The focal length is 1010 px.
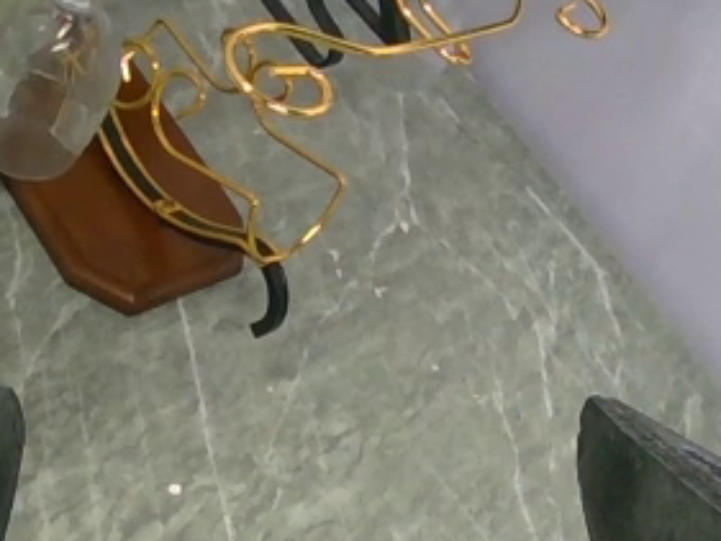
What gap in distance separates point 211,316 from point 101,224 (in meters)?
0.09

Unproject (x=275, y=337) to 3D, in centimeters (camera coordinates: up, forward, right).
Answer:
(-4.4, 65.9, -5.6)

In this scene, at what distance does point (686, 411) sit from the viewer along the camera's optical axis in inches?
32.32

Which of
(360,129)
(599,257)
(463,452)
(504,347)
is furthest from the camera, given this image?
(599,257)

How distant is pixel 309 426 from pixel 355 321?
0.10m

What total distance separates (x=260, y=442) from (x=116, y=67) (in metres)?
0.24

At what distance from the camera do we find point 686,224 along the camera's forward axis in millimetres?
883

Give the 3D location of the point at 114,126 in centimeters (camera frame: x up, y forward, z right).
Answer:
(9.3, 64.8, -16.1)

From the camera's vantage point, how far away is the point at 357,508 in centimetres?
61.7

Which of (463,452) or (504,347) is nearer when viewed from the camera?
(463,452)

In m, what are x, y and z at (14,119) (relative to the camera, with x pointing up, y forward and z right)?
(0.073, 0.476, -0.167)

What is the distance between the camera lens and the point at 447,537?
0.64 m

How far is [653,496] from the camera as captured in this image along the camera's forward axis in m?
0.12

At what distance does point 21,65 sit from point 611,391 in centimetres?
51.7

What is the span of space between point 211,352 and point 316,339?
0.08m

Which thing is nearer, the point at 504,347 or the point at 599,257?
the point at 504,347

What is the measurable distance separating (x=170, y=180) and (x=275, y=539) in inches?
9.77

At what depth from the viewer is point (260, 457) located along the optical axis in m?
0.60

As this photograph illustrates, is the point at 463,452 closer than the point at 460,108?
Yes

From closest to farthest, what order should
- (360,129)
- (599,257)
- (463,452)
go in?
(463,452) < (360,129) < (599,257)

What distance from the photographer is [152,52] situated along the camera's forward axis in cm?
74.2

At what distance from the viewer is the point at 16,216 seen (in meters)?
0.61

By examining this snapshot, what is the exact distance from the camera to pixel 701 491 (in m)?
0.11
